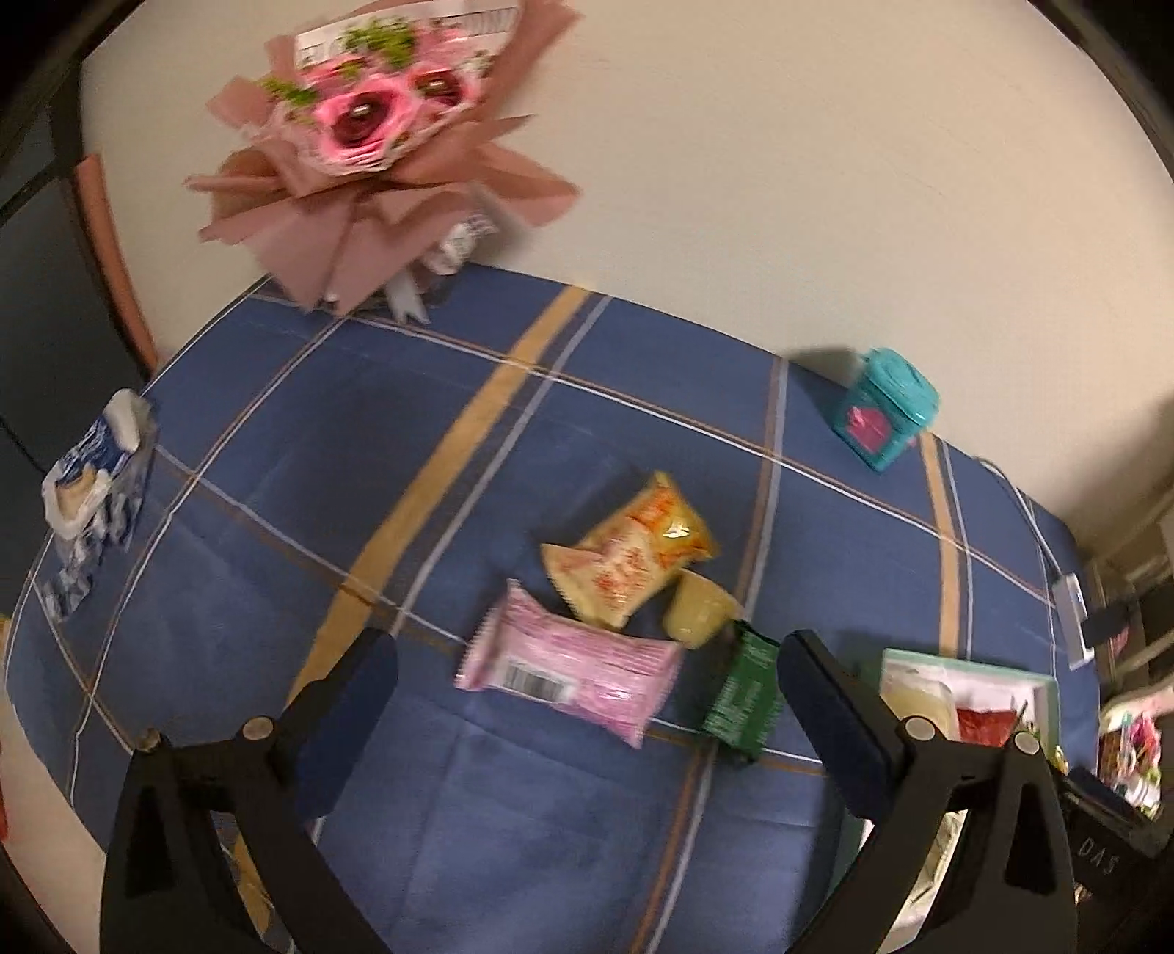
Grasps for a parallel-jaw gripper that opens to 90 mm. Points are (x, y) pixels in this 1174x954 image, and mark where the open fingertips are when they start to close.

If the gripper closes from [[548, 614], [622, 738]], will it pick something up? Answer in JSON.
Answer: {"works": false, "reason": "finger_hits_object"}

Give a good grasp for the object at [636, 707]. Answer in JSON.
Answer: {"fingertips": [[544, 728], [589, 618]]}

